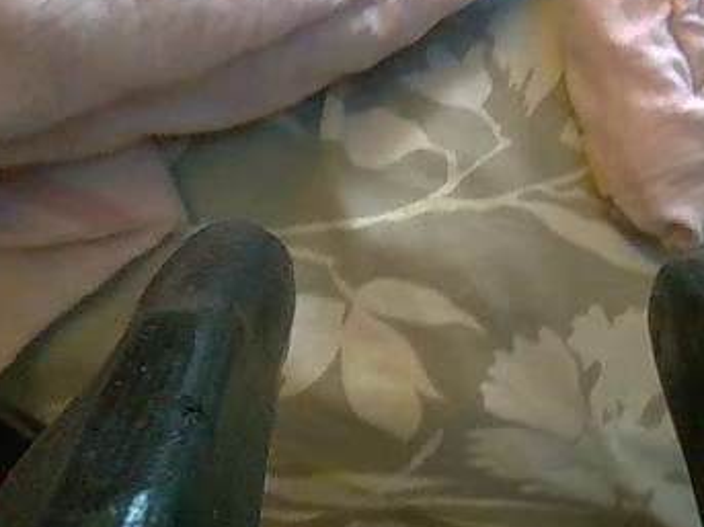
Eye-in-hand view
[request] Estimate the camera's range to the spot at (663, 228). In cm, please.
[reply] 23.7 centimeters from the camera.
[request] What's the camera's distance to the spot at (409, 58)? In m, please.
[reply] I'd estimate 0.280 meters.
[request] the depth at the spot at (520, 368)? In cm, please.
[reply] The camera is 26.1 centimeters from the spot at (520, 368).
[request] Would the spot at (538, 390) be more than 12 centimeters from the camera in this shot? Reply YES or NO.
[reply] YES
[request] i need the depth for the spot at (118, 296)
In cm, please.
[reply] Somewhere near 27.6 centimeters.
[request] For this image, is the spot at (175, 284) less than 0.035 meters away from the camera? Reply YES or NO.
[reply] NO
